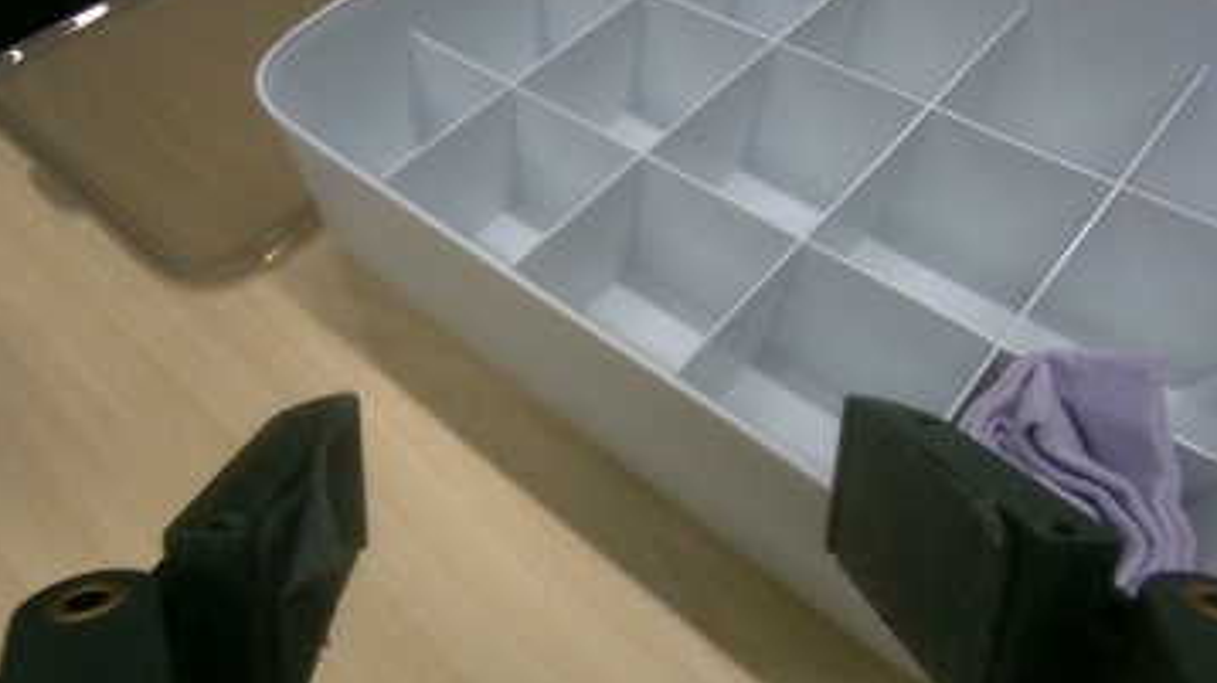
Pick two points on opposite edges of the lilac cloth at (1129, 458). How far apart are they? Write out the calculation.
True size ≈ 5.2 cm
Endpoints: (1029, 357), (1186, 517)
Size in the image = √((1186 - 1029)² + (517 - 357)²) = 224 px
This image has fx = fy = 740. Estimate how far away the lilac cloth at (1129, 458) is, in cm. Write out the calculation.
Distance = focal length × true size / size in the image = 740 × 5.2 / 224 = 17.2 cm
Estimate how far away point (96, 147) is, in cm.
35.7
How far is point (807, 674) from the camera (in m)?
0.21
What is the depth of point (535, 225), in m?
0.31
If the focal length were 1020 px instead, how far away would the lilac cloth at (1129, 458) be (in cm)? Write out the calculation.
Distance = focal length × true size / size in the image = 1020 × 5.2 / 224 = 23.7 cm
